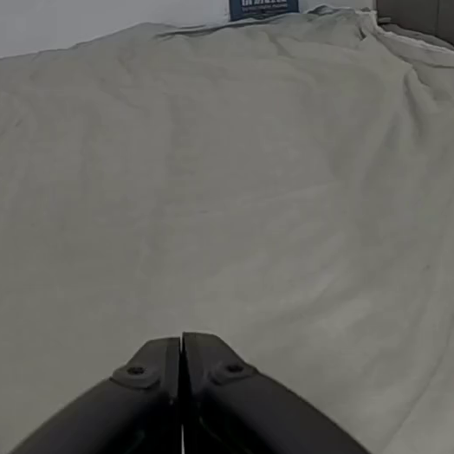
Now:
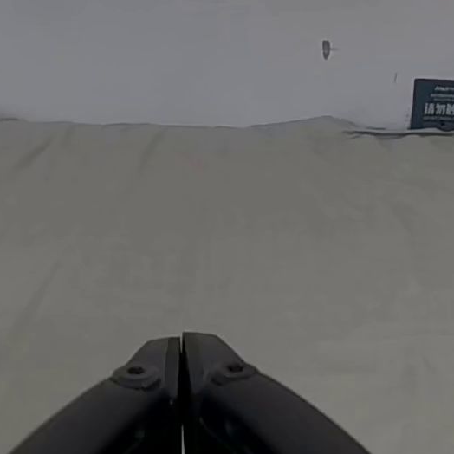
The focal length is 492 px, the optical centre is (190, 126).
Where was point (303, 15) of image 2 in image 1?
out of view
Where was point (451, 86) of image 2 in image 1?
out of view
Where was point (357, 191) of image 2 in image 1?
[144, 92]
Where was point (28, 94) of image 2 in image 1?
out of view
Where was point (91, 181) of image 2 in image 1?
out of view
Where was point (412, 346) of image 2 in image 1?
[146, 229]
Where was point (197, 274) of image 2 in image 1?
out of view
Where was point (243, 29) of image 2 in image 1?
out of view
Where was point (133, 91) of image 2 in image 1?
out of view
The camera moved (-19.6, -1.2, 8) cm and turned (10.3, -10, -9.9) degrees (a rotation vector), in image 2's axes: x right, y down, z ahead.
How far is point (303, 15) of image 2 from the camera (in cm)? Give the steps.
In image 1: out of view, so can't triangulate
Estimated depth ≈ 110.3 cm
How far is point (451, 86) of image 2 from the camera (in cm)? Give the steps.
In image 1: out of view, so can't triangulate
Estimated depth ≈ 109.1 cm
